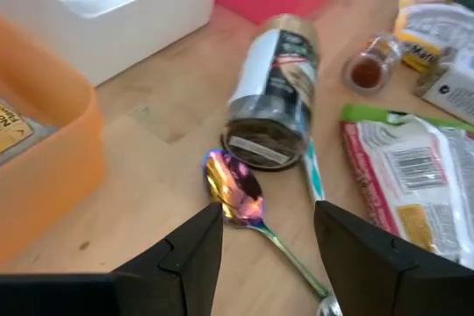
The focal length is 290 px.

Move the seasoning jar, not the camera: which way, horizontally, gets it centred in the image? Left
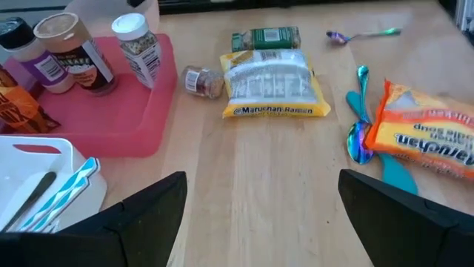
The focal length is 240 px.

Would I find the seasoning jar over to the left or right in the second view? Left
